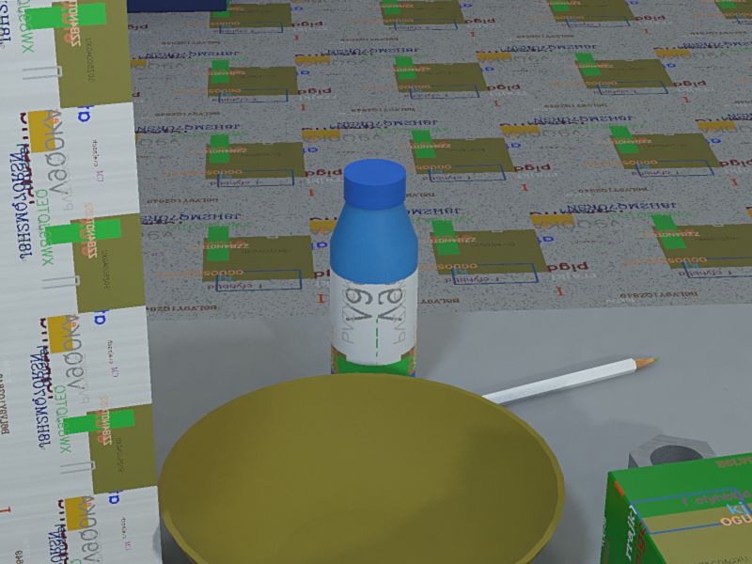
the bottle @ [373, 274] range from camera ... 0.83 metres.
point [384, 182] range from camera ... 0.82 metres.
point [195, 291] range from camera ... 2.54 metres.
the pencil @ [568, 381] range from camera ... 0.89 metres.
